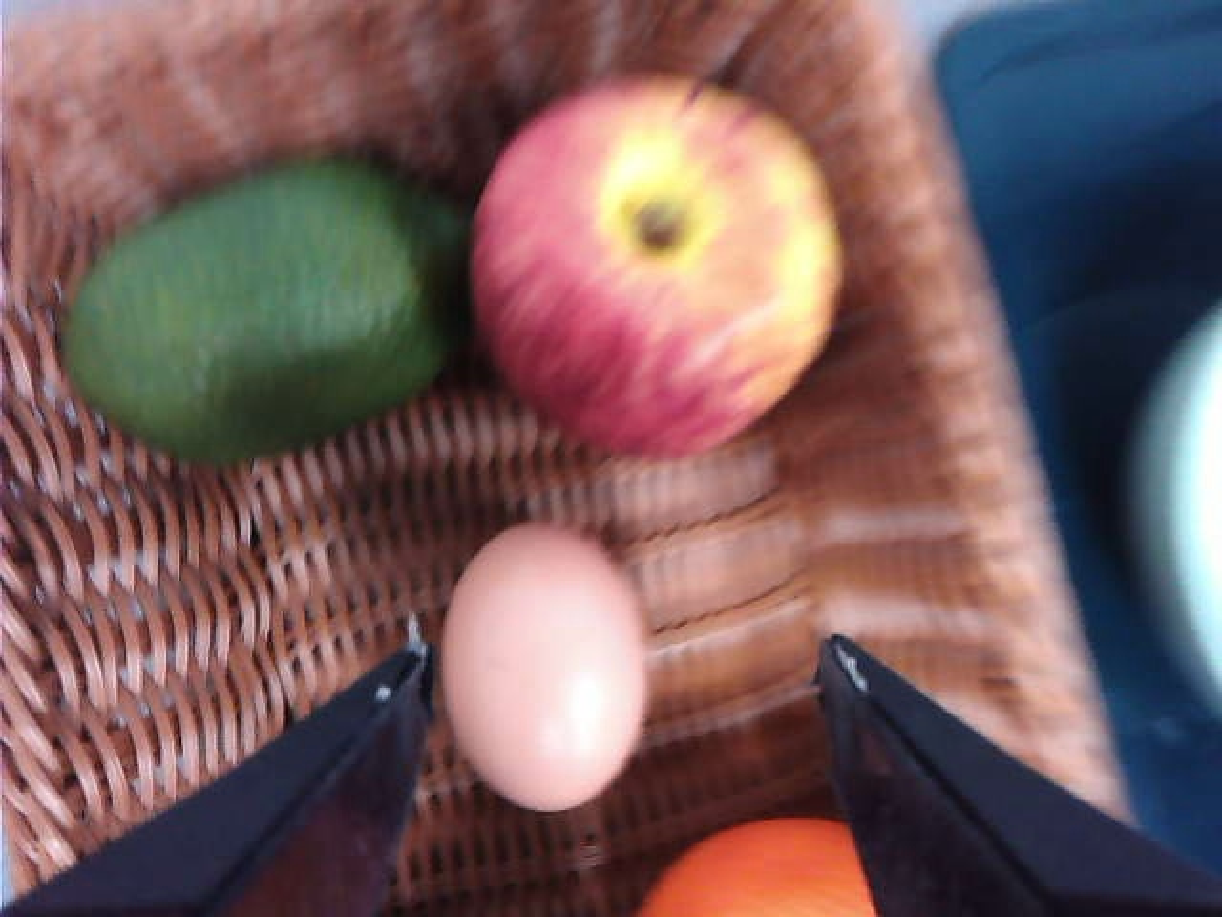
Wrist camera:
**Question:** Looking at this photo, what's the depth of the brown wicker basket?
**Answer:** 18.4 cm

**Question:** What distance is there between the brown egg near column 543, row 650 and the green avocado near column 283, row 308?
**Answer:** 8.2 cm

